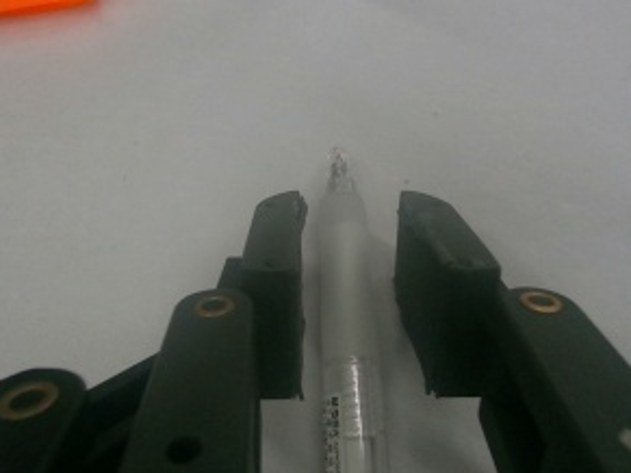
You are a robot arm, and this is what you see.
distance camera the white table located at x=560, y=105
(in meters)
approx. 0.134 m
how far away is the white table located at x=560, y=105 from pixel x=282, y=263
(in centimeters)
approx. 10.5 cm
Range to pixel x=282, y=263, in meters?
approx. 0.075 m
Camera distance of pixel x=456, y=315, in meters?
approx. 0.073 m
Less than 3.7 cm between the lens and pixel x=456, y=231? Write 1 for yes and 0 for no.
0
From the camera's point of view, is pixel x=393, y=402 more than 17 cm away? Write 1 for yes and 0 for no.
0
